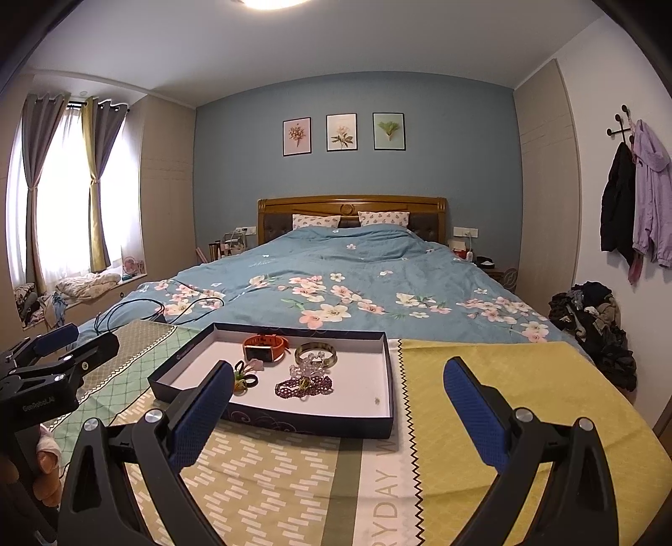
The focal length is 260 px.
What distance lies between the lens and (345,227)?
2.28 m

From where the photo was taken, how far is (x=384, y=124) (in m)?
2.07

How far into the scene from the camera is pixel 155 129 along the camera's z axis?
1.78 meters

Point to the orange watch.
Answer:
[265, 347]

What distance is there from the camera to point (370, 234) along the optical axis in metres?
2.01

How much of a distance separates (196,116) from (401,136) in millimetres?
2473

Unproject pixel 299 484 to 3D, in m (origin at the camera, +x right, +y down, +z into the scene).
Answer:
(-0.033, 0.168, 0.176)

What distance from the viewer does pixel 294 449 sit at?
0.22 meters

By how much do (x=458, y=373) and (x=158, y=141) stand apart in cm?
307.3

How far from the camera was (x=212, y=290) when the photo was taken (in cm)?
106.3

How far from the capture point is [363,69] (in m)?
1.88

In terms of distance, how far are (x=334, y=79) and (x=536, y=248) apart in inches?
101.47

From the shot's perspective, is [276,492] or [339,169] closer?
[276,492]

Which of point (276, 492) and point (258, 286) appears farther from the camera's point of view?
point (258, 286)

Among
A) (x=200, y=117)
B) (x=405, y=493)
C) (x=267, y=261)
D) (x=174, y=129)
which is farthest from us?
(x=200, y=117)

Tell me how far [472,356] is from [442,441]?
0.18 metres

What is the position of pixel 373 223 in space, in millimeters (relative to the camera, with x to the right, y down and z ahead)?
(306, -575, 2130)

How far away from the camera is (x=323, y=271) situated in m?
1.08
